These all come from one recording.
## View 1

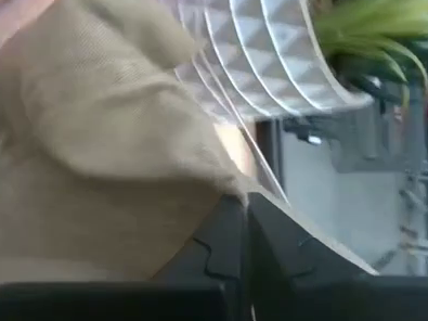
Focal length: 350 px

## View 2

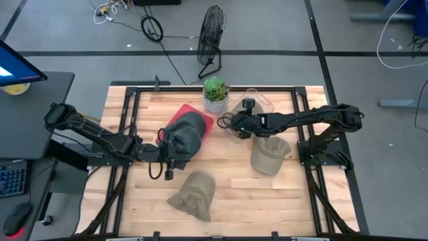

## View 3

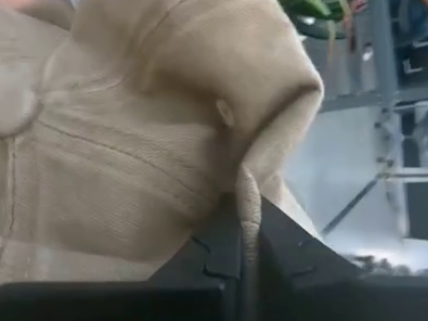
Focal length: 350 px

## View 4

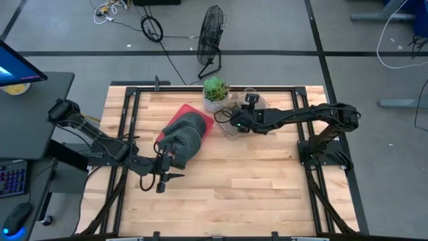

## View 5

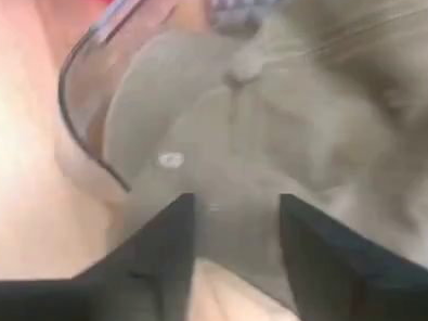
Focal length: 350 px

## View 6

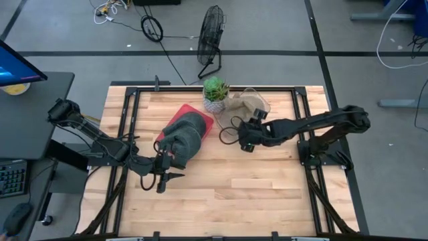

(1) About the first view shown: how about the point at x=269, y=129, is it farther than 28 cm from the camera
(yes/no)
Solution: Yes.
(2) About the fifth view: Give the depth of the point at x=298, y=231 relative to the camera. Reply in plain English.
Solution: 8.9 cm, roughly.
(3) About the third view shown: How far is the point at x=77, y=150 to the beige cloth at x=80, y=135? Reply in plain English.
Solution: The distance is about 0.5 cm.
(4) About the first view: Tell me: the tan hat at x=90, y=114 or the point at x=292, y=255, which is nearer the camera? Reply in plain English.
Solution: The point at x=292, y=255 is in front.
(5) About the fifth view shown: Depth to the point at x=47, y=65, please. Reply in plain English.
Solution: The point at x=47, y=65 sits about 22.8 cm away.
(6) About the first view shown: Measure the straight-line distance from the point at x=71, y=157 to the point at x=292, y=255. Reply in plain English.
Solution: About 8.1 cm apart.
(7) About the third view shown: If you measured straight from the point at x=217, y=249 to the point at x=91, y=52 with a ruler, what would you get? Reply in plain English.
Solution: 10.0 cm
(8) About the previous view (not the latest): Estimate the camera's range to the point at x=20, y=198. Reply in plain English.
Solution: About 20.9 cm from the camera.
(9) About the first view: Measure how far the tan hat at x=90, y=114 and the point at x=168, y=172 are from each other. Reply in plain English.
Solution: Somewhere around 3.4 cm.
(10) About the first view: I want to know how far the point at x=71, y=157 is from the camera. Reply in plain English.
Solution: 11.7 cm.
